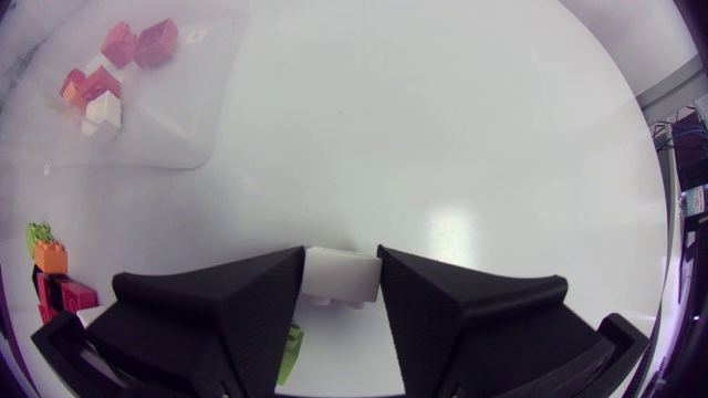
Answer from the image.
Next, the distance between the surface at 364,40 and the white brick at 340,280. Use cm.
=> 15.7 centimeters
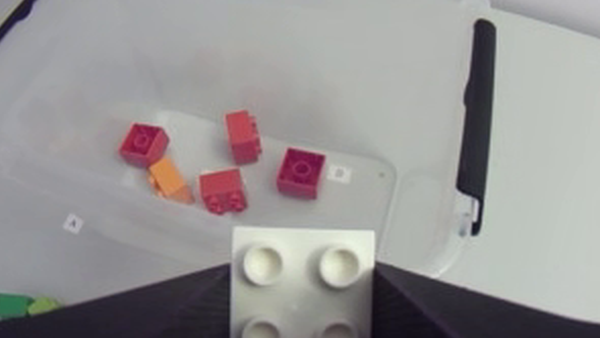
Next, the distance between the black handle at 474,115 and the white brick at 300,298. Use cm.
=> 13.0 centimeters
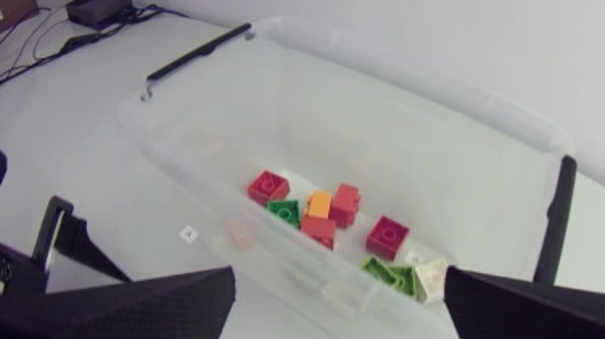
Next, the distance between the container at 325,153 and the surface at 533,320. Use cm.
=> 32.0 centimeters
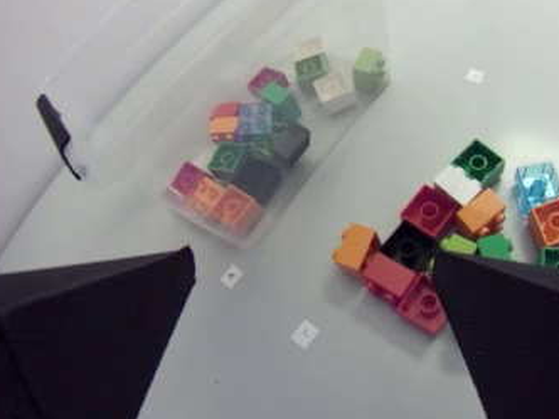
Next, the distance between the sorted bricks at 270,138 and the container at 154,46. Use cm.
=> 15.9 centimeters
